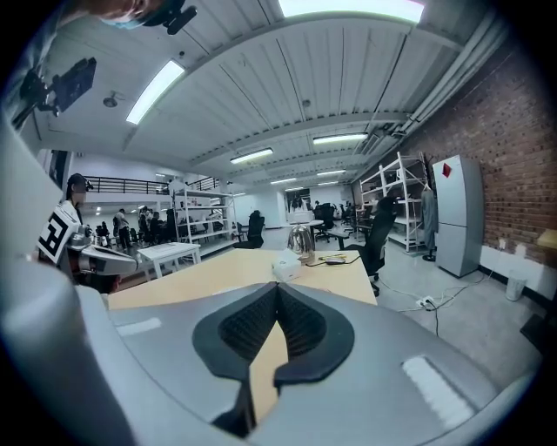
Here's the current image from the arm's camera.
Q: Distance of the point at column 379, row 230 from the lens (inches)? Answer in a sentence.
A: The point at column 379, row 230 appears at a camera distance of 41.2 inches.
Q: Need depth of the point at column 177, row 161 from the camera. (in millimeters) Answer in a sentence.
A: In camera coordinates, the point at column 177, row 161 has a depth of 2912 millimeters.
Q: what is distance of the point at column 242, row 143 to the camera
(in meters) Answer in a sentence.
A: The point at column 242, row 143 sits 2.753 meters from the camera.
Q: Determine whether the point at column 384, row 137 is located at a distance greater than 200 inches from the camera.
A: No.
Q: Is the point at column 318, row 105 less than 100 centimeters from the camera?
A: No.
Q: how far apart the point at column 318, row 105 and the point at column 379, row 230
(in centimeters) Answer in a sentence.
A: As the crow flies, the point at column 318, row 105 to the point at column 379, row 230 is 228.4 centimeters.
